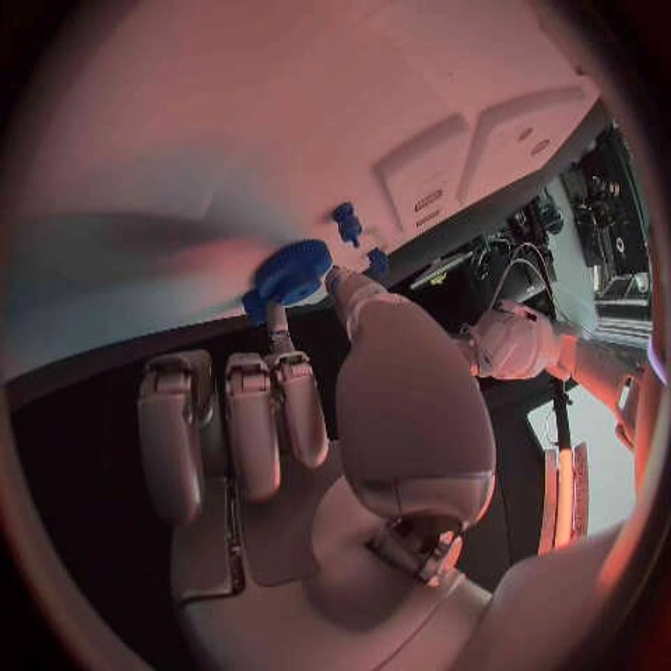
Let me check the distance from pixel (169, 278) to pixel (201, 290). I need it in inches.
Answer: roughly 1.1 inches
Quick one: depth of pixel (446, 195), in inches?
Answer: Close to 4.8 inches.
hey which is further back, pixel (214, 243) or pixel (183, 299)
Answer: Pixel (183, 299) is farther.
How far from the camera would you say pixel (201, 290) is, in inches?
Answer: The depth is 4.1 inches.
